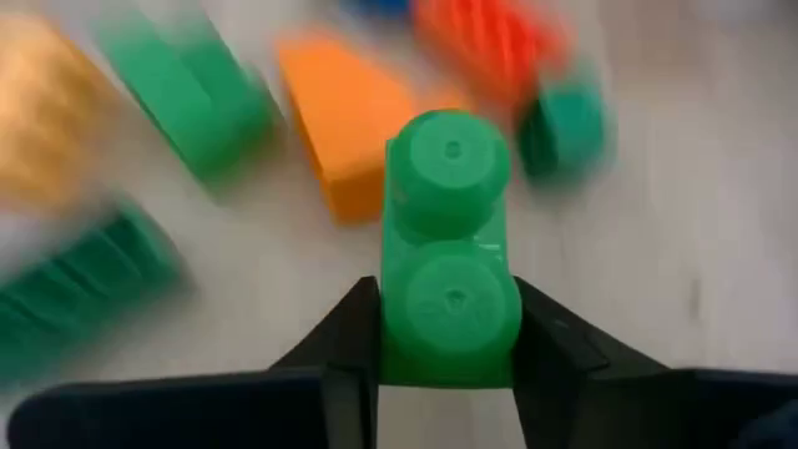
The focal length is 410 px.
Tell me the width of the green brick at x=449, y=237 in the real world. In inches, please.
1.1
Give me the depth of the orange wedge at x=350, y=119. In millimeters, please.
136
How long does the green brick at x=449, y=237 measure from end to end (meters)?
0.059
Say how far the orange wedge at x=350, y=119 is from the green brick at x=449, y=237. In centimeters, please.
6.3
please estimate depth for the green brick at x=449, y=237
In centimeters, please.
9.5
